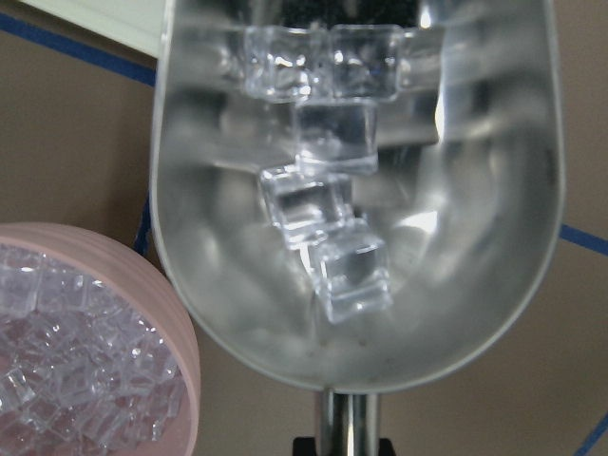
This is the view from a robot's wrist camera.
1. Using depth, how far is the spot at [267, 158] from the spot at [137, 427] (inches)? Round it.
10 inches
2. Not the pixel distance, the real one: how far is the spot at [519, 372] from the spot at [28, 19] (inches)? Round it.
17 inches
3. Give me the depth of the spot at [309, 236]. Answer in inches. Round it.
4 inches
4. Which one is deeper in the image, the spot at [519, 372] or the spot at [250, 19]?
the spot at [519, 372]
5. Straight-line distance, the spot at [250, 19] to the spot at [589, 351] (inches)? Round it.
14 inches
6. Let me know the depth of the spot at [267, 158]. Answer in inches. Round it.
5 inches
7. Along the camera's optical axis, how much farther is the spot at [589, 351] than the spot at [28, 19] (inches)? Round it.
3 inches
